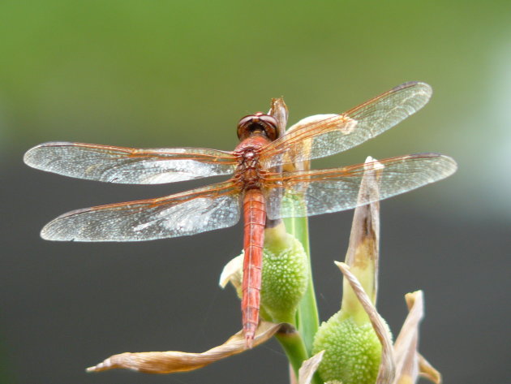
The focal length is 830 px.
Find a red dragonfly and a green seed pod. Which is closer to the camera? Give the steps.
Red dragonfly: at (245, 183), depth ≈ 17.5 cm
Green seed pod: at (282, 275), depth ≈ 14.8 cm
Depths: 14.8 < 17.5
Closer to the camera: green seed pod
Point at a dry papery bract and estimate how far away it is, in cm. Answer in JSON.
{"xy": [186, 357], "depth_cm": 14.8}
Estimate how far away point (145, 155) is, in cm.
18.0
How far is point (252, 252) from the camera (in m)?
0.154
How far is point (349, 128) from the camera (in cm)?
17.3
